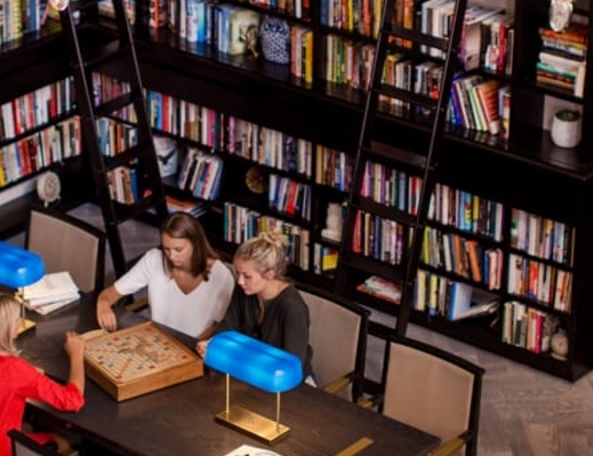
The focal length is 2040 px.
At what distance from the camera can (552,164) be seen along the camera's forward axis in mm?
9189

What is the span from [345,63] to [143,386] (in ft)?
8.29

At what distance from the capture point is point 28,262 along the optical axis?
27.8 ft

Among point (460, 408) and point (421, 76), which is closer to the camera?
point (460, 408)

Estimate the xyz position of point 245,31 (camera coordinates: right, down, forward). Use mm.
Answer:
(-256, -991, 10275)

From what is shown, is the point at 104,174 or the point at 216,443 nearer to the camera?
the point at 216,443

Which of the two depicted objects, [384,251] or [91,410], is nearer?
[91,410]

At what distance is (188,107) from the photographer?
417 inches

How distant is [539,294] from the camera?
9.63 meters

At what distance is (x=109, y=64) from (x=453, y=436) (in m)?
3.44

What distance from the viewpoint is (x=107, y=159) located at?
11.0m

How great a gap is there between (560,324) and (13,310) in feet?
9.64

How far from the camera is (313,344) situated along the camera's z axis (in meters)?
8.73

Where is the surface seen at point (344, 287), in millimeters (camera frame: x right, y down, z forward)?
(228, 281, 9712)

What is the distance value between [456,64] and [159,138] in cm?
207

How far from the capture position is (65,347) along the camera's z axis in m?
8.28

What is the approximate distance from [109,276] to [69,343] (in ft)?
7.66

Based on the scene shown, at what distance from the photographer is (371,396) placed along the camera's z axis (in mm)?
8768

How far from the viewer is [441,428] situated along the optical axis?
8184 mm

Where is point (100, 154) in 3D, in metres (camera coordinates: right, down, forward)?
(-0.96, -0.37, 10.09)

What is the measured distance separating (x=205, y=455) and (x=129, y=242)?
3321 millimetres
